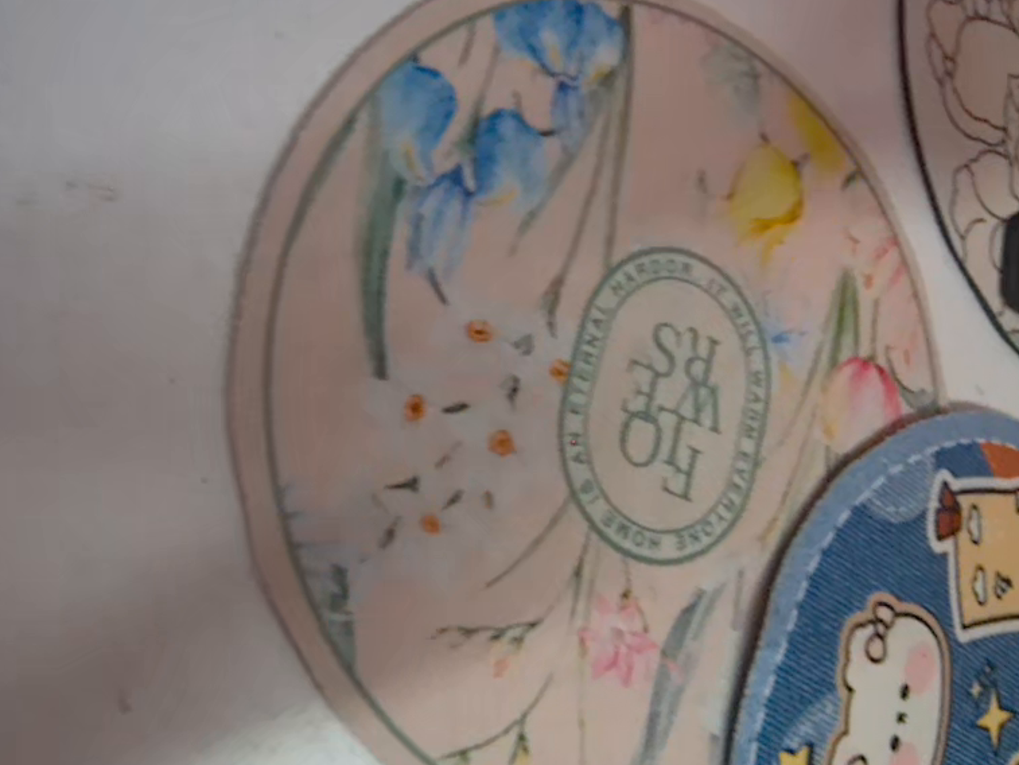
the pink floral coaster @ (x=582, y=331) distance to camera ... 19.1 cm
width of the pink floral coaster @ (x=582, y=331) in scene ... 13.2 cm
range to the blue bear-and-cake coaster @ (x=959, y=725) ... 23.1 cm
